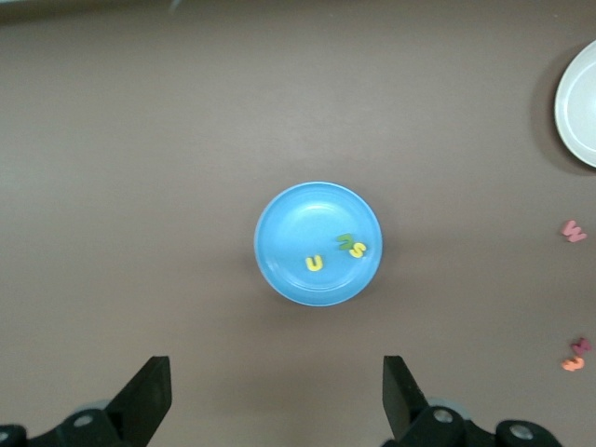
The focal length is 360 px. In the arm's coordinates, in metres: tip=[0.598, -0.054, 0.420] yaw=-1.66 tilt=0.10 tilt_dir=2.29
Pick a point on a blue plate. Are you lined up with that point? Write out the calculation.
Blue plate: pixel (296, 223)
Going straight down, the gripper lands at: (312, 224)
Gap right in the image ≈ -0.025 m
Gap up in the image ≈ 0.003 m
Image right, in the arm's axes = (cos(yaw), sin(yaw)) = (cos(-1.66), sin(-1.66)) = (-0.089, -0.996)
Image up, in the arm's axes = (-sin(yaw), cos(yaw)) = (0.996, -0.089)
Move = gap right * image right + gap up * image up = -0.025 * (-0.089, -0.996) + 0.003 * (0.996, -0.089) = (0.005, 0.025) m
New position = tip + move = (0.598, -0.054) + (0.005, 0.025) = (0.603, -0.029) m
Length of the move = sqrt(0.005^2 + 0.025^2) = 0.025 m
Lined up (within 0.02 m)? 0.025 >= 0.02, so no
